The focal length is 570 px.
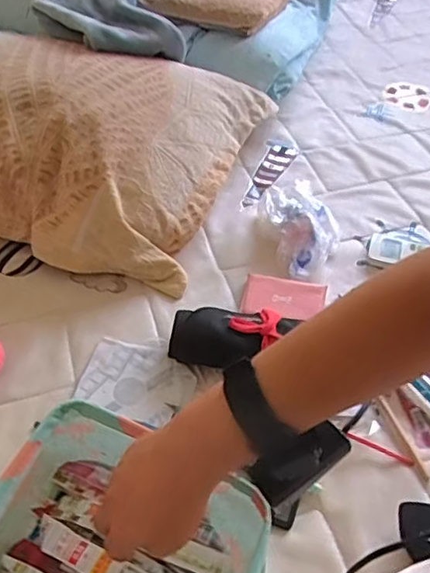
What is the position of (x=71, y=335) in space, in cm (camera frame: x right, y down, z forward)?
(-17.1, 5.8, 67.1)

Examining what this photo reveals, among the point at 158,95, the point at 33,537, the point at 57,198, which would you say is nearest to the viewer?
the point at 33,537

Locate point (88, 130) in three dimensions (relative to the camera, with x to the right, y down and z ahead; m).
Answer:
(-0.160, -0.198, 0.704)

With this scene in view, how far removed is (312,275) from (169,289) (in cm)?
18.5

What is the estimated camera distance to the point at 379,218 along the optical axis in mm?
836

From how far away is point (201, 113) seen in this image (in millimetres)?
805

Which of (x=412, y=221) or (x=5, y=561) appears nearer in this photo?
(x=5, y=561)

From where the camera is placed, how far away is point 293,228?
29.77 inches

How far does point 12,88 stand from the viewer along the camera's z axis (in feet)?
2.420

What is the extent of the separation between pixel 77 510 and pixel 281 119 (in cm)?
72.4

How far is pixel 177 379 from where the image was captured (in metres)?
0.639

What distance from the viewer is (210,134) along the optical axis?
0.812 m

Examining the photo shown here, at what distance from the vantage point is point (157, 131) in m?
0.743

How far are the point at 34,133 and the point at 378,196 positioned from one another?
0.509 metres

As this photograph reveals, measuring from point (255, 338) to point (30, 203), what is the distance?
0.336 metres

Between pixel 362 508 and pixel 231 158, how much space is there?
0.507m

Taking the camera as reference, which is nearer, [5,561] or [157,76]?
[5,561]

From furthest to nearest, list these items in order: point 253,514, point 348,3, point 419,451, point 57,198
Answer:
point 348,3, point 57,198, point 419,451, point 253,514

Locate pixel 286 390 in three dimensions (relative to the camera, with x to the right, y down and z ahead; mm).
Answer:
(45, 67, 366)

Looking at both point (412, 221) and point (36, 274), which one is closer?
point (36, 274)

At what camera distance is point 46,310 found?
0.703 m

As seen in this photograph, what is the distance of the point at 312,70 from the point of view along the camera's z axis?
1.107 m

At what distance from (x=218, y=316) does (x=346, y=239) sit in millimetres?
261
